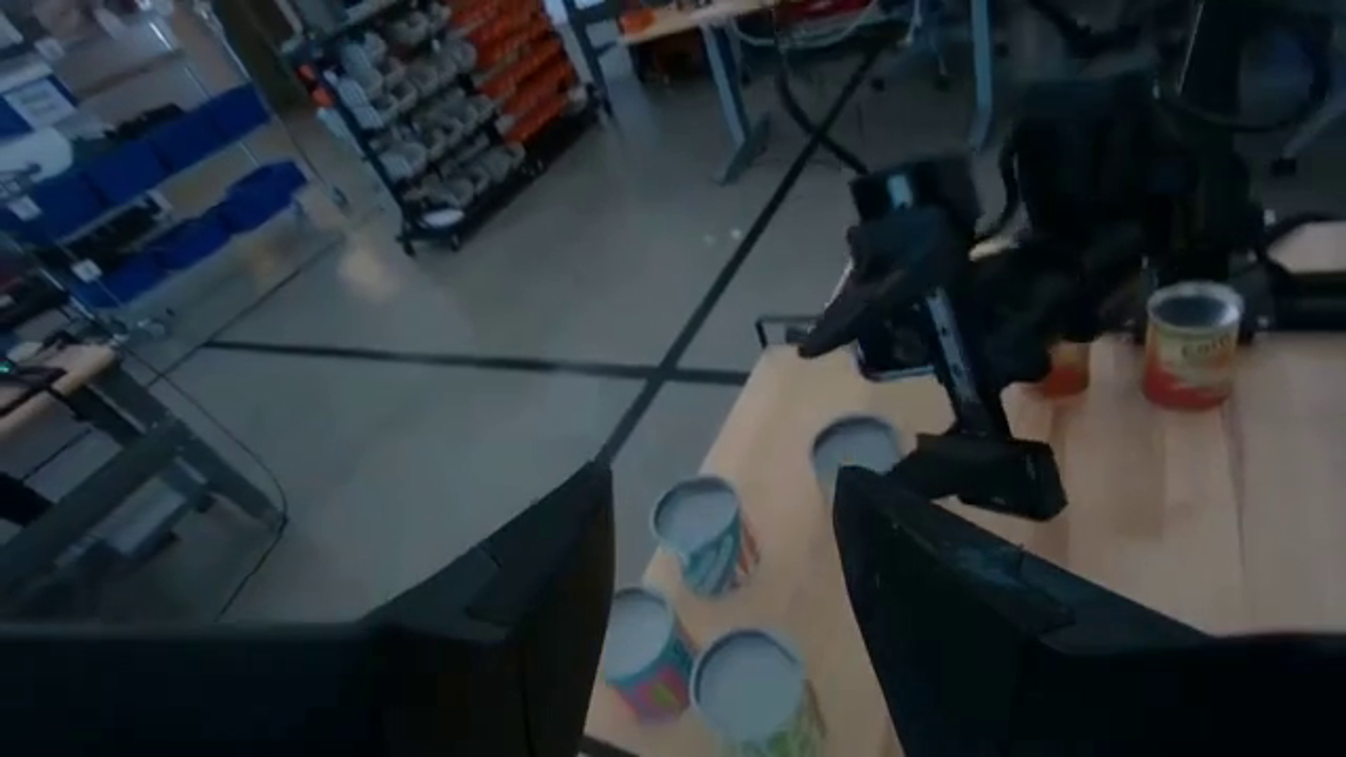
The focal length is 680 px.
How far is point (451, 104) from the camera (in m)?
4.25
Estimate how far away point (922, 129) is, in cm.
329.3
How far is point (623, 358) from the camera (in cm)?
267.7
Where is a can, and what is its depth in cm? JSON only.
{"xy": [1193, 308], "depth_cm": 60.9}
